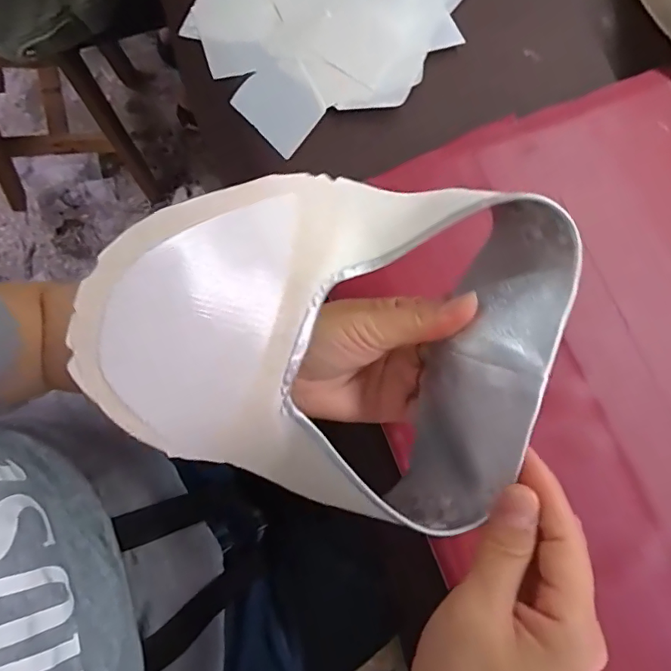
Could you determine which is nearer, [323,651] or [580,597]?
[580,597]

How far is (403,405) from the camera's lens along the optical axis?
0.883 ft

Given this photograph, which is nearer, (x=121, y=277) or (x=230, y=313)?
(x=121, y=277)

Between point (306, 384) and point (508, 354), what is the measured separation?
0.104 meters

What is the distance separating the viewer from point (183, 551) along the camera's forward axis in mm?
364

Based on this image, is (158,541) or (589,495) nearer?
(589,495)

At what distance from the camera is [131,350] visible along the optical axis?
0.184 m

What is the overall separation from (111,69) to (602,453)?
4.581 feet

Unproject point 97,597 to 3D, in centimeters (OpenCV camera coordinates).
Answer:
(-14.6, 16.1, 29.8)

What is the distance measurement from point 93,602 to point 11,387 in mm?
156

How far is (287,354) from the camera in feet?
0.713

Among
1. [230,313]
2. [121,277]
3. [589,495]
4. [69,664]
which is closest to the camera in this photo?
[121,277]

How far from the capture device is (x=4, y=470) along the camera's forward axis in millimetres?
263

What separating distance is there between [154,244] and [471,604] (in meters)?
0.187

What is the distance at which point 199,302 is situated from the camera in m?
0.187

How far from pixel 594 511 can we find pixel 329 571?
23.7 cm

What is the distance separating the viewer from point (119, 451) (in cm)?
39.1

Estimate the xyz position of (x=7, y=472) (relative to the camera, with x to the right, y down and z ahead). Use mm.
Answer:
(-178, 74, 263)

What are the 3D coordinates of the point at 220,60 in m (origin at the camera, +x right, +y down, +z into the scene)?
(-0.091, -0.217, 0.384)

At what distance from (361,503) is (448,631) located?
8.5 centimetres

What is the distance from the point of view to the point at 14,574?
9.33 inches

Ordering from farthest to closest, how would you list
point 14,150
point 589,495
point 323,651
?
point 14,150 → point 323,651 → point 589,495

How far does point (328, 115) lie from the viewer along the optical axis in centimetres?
36.4
